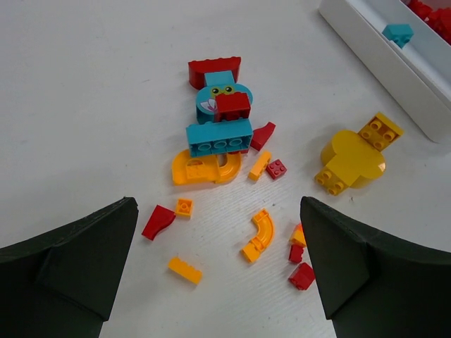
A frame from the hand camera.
what side of the small red block at (297, 250) is the gripper on, horizontally speaking, in this image?
Left
Which horizontal direction in the frame should the gripper slide to get away from the small red plastic brick at (162, 217)?
Right
